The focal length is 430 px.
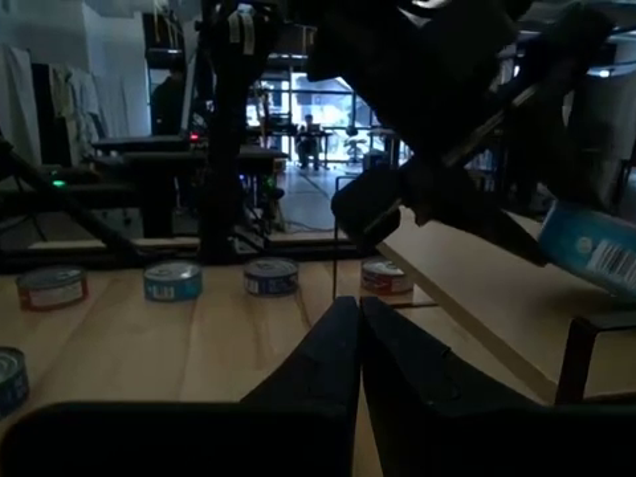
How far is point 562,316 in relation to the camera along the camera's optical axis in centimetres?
24.6

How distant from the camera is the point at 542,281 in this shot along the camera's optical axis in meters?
0.300

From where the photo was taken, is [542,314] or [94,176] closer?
[542,314]

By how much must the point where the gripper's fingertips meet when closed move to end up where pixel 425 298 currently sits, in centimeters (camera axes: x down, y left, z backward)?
(6.8, -14.6, -51.4)

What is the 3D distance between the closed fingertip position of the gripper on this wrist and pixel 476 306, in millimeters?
172

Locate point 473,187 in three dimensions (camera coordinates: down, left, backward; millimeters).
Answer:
(-29, -88, -244)

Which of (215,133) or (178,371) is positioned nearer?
(178,371)

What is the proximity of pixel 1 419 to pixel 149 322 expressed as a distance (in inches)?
7.45

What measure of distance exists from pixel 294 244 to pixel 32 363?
0.467 metres

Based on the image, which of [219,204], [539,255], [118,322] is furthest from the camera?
[219,204]

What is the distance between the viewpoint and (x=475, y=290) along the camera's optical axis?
28.1 cm

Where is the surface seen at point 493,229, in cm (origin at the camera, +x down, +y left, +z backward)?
(-0.5, -10.0, -24.4)

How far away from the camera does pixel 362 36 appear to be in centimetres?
27.1

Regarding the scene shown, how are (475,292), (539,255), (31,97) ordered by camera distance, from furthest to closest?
1. (31,97)
2. (475,292)
3. (539,255)

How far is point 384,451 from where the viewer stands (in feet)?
0.264

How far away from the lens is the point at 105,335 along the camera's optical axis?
49.4 centimetres

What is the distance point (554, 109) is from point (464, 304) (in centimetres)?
12.2

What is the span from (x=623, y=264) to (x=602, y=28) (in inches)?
5.17

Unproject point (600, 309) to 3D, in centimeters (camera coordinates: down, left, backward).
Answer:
(4.3, -17.1, -25.8)

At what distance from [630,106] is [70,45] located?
4.421 metres

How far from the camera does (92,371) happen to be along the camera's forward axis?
0.426 m

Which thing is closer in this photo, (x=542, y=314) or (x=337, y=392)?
(x=337, y=392)

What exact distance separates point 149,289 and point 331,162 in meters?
3.636

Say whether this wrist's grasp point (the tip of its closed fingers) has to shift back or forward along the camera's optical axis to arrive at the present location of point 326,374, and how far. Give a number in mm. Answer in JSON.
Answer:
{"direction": "back", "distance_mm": 43}

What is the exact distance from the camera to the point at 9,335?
48.8 centimetres

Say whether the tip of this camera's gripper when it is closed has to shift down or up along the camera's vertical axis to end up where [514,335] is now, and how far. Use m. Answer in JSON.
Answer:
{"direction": "down", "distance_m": 0.031}

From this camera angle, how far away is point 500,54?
0.214 metres
